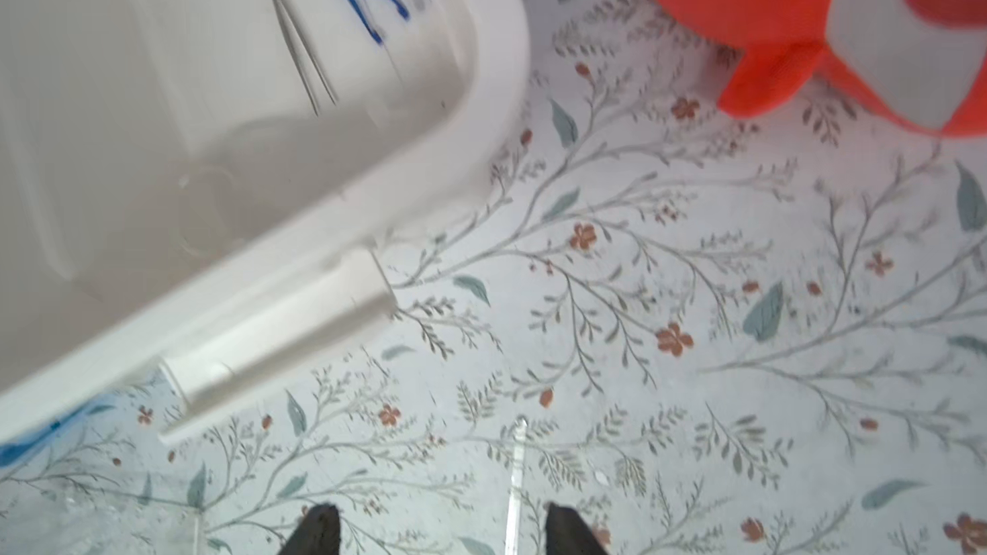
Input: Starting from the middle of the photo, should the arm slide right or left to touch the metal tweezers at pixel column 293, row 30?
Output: Left
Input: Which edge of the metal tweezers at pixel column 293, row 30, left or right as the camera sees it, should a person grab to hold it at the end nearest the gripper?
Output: Right
